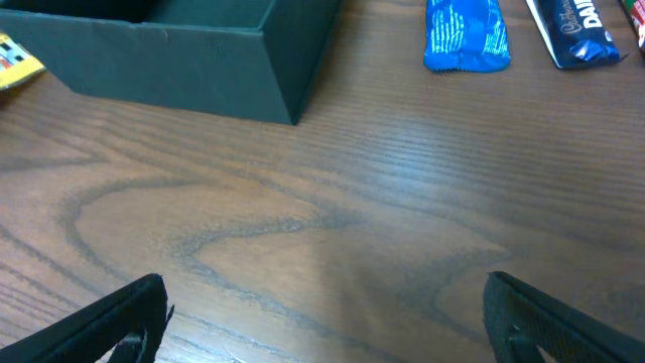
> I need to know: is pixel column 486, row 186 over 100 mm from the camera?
yes
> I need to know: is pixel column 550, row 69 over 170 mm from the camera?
yes
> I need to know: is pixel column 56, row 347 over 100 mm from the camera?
no
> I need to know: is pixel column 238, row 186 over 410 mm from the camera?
no
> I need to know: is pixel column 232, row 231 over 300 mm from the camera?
no
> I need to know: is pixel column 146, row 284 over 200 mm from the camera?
no
